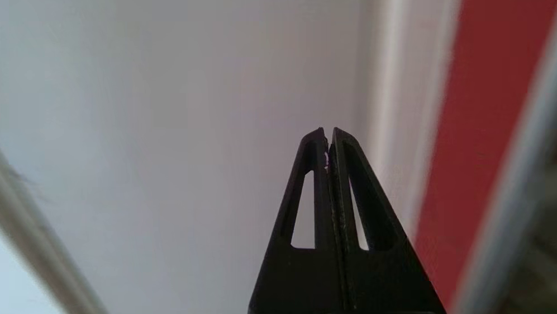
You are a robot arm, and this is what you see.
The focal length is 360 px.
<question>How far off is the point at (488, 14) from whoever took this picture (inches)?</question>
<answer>18.0</answer>
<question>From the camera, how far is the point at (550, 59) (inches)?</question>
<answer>15.4</answer>
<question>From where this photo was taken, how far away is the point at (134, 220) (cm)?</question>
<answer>58.4</answer>
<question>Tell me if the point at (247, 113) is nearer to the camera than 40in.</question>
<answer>Yes.</answer>
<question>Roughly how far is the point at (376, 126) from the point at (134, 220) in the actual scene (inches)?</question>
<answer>16.8</answer>
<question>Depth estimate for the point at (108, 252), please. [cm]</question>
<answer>60.6</answer>
